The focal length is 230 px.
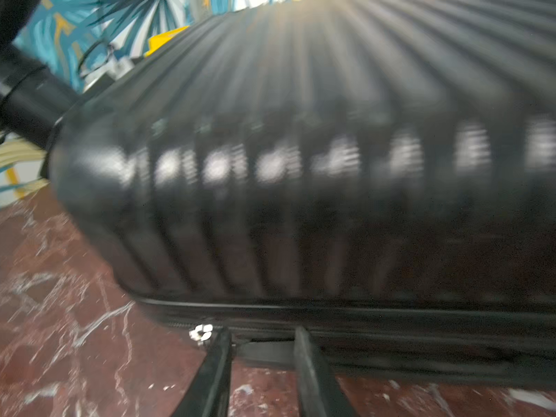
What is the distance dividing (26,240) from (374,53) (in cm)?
53.9

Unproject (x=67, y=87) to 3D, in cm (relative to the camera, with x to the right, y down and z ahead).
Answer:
(-16.8, -9.1, 17.5)

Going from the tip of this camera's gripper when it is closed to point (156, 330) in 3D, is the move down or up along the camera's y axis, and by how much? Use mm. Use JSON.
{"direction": "down", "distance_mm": 77}

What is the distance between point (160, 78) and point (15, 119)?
0.396ft

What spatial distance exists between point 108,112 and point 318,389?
13.7 centimetres

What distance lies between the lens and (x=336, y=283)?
0.114 m

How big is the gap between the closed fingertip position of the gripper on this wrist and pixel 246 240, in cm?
3.8

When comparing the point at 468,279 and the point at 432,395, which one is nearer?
the point at 468,279

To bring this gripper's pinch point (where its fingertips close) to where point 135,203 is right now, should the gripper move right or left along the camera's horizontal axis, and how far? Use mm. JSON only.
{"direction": "left", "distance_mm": 55}

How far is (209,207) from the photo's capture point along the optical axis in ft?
0.306

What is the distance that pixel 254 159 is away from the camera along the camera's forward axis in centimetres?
9.0

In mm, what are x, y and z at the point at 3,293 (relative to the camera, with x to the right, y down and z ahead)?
(-376, 109, 295)

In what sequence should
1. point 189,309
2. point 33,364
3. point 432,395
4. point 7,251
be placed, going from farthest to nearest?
point 7,251 > point 33,364 > point 432,395 > point 189,309

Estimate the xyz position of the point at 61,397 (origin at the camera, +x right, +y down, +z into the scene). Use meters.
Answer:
(-0.211, 0.171, 0.215)

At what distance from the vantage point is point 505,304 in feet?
0.371

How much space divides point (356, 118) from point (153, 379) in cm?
27.4

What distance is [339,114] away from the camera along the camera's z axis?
3.61 inches

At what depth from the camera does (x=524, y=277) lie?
101mm

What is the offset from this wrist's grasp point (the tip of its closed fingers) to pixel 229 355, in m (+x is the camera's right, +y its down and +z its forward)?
(-0.013, 0.002, -0.008)

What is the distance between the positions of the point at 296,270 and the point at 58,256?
410 millimetres

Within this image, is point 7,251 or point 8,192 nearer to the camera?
point 7,251

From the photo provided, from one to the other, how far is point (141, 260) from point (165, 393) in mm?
174

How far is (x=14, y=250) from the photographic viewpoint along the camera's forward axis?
0.348 m

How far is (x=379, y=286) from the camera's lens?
0.113 meters

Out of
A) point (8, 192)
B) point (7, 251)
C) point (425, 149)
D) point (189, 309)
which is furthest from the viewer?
point (8, 192)

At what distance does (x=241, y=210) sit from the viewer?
9.3 cm
